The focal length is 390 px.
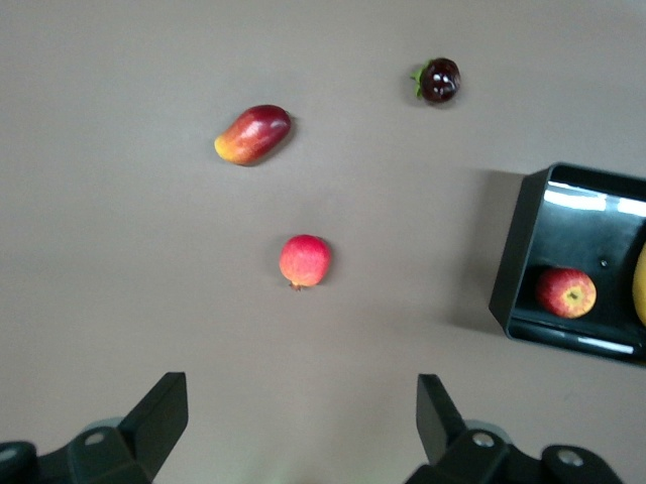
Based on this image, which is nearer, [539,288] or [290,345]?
[539,288]

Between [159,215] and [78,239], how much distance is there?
6.21 inches

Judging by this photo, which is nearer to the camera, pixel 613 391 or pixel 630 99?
pixel 630 99

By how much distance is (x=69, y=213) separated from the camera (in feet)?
2.193

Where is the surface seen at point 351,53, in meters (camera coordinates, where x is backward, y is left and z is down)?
(-0.593, -0.039, -0.294)

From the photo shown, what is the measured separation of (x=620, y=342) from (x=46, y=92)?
3.328ft

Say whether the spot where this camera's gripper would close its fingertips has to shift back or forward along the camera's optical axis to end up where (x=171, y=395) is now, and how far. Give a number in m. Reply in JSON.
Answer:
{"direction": "back", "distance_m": 0.029}

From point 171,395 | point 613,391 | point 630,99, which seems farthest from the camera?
point 613,391

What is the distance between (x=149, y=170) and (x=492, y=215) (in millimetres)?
558

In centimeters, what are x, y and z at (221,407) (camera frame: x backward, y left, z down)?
(-69.1, 18.6, 28.7)

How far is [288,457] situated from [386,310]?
32.2 cm

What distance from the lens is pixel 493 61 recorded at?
1.893ft

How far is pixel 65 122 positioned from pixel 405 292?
0.632m

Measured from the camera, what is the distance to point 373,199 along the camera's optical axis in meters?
0.618

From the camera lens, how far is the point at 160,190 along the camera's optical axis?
0.648 meters

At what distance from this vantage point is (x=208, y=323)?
0.672 metres

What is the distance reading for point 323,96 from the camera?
23.82 inches

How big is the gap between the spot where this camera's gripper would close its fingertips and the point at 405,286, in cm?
48.8

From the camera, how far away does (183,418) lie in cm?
14.9

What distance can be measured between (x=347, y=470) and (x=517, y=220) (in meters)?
0.510

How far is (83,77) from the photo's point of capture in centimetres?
63.6

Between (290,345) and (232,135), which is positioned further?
(290,345)

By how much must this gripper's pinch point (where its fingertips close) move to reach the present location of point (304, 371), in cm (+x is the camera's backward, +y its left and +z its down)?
(-50.3, 2.7, 15.2)

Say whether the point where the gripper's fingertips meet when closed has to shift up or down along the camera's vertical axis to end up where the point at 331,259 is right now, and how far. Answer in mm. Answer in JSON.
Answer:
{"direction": "up", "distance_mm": 41}

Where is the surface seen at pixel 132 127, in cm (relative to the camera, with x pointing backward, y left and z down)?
(-63.9, 31.8, -19.6)

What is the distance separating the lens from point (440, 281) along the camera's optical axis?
0.627m

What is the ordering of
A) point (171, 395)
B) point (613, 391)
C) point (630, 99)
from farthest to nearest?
point (613, 391)
point (630, 99)
point (171, 395)
